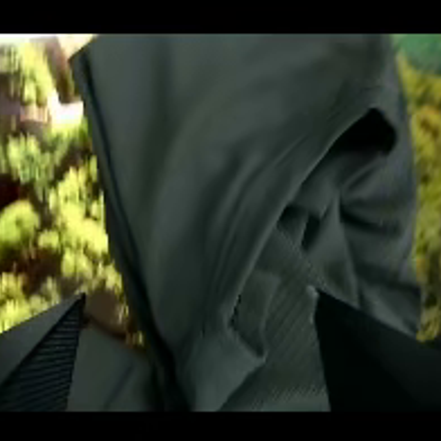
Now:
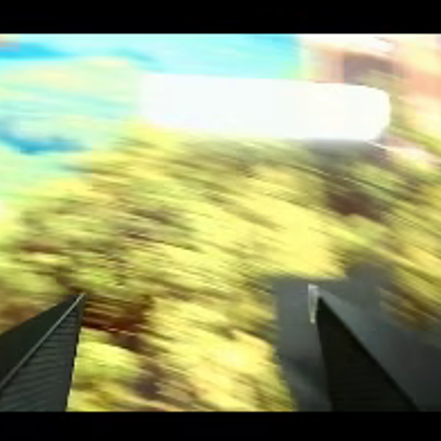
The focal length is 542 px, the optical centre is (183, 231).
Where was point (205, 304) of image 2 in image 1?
out of view
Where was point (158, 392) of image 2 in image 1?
out of view
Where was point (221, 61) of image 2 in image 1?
out of view
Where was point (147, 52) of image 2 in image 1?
out of view
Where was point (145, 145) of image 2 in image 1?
out of view
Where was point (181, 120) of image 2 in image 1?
out of view
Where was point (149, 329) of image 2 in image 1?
out of view
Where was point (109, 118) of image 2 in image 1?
out of view
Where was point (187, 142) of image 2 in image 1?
out of view
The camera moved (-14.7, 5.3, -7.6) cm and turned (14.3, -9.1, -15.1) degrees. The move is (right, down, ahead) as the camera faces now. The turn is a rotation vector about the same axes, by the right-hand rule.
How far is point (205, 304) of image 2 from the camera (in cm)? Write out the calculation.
Same point in image 1: out of view, so can't triangulate
Depth ≈ 40.5 cm
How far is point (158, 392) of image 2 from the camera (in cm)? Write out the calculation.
Same point in image 1: out of view, so can't triangulate
Depth ≈ 39.0 cm
